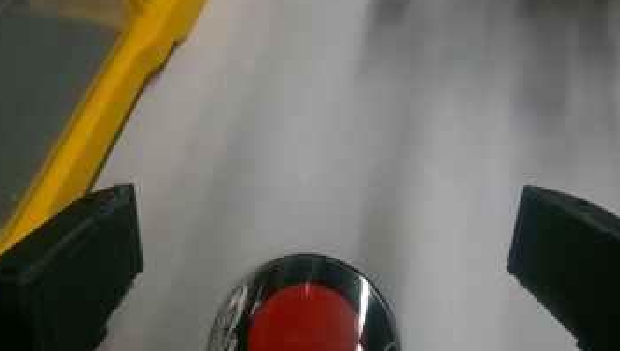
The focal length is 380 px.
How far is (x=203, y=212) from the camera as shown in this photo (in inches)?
6.14

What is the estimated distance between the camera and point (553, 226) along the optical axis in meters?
0.081

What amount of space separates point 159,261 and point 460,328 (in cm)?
11.5

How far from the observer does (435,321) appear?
14.0 cm

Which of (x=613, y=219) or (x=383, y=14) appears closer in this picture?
(x=613, y=219)

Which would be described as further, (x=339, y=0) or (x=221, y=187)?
(x=339, y=0)

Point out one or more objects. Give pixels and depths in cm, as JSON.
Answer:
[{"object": "red disc", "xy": [305, 332], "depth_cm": 12.9}]

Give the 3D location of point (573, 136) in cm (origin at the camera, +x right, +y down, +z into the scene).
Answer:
(11.8, -1.8, 17.7)

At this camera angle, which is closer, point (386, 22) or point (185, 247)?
point (185, 247)

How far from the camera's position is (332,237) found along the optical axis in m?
0.153

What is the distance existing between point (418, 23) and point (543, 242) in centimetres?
15.6

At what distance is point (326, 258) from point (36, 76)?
11.7 cm

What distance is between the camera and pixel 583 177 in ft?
0.552

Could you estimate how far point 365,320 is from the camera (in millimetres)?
132

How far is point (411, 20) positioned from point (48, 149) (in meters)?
0.183

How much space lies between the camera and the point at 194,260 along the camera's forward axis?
5.78 inches

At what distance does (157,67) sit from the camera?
189 mm

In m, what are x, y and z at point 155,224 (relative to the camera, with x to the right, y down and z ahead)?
(-0.063, 0.020, 0.153)
